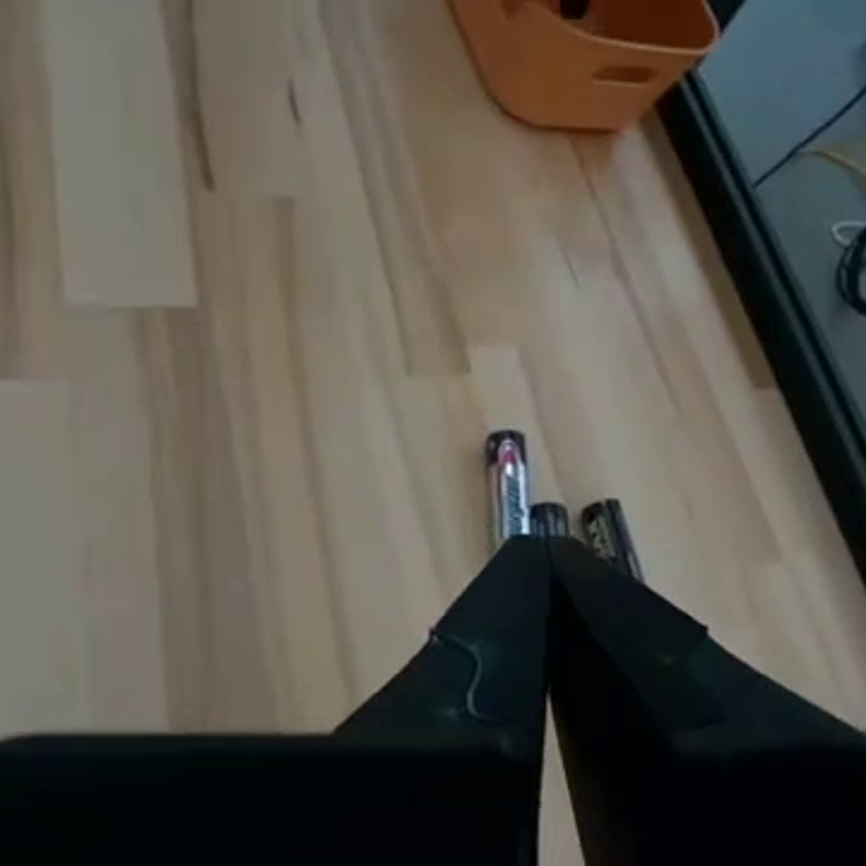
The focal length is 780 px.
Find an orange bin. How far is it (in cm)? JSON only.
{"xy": [580, 73], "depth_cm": 34.2}
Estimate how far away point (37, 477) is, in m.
0.222
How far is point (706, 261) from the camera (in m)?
0.380
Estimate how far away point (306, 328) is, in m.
0.278
